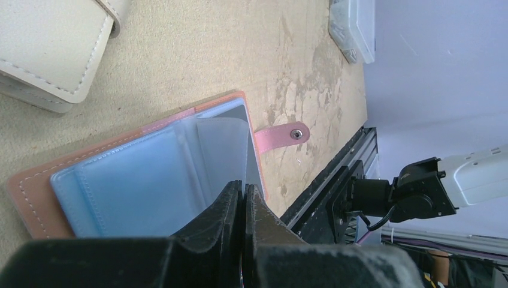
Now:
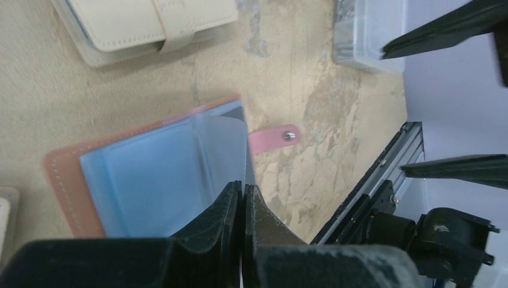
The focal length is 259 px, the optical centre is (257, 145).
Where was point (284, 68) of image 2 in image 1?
[302, 13]
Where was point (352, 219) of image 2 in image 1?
[338, 181]
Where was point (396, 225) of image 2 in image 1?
[376, 183]
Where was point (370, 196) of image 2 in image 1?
[348, 167]
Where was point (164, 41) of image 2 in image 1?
out of view
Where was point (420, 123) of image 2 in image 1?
[374, 129]
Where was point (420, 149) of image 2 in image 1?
[375, 151]
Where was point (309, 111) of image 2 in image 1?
[314, 60]
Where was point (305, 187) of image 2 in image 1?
[311, 124]
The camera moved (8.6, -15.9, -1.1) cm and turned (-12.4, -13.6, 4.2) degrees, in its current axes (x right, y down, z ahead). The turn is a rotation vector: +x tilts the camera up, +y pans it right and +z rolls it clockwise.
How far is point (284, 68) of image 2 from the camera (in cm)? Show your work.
Match in image 1: (302, 13)
Lens distortion: small
With the camera's turn undone = (302, 13) rotated by (12.4, 13.6, -4.2) degrees = (368, -89)
Parallax in y = -89 − 68 = -157 px
Pixels from centre = -89 − 145 = -234 px
Depth = (focal length × move down − pixels from centre × move ahead) / parallax = (259 × (-15.9) − (-234) × (-1.1)) / (-157) = (-4118.1 − 257.4) / (-157) = -4375.5 / (-157) = 27.9 cm
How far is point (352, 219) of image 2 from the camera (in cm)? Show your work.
Match in image 1: (338, 181)
Lens distortion: small
With the camera's turn undone = (338, 181) rotated by (12.4, 13.6, -4.2) degrees = (413, 116)
Parallax in y = 116 − 219 = -103 px
Pixels from centre = 116 − 145 = -29 px
Depth = (focal length × move down − pixels from centre × move ahead) / parallax = (259 × (-15.9) − (-29) × (-1.1)) / (-103) = (-4118.1 − 31.9) / (-103) = -4150 / (-103) = 40.3 cm
